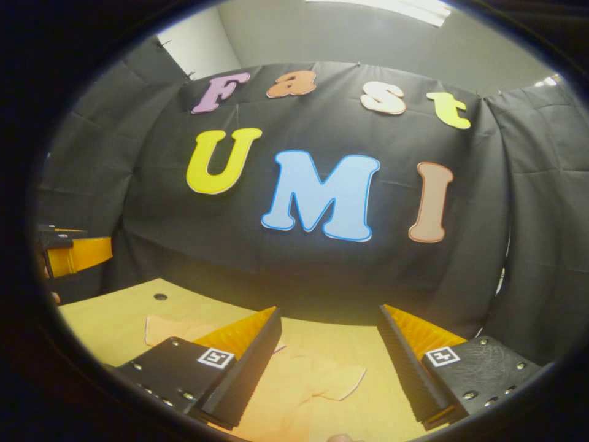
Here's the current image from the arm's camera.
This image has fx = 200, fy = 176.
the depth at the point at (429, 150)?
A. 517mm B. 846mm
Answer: A
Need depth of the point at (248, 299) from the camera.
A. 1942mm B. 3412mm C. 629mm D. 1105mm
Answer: C
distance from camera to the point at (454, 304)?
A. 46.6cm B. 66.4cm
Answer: A
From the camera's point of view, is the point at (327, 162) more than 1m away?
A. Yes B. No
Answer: B
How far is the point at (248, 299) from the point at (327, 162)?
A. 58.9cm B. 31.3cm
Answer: A
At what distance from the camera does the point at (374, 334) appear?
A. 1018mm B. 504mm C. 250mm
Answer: B
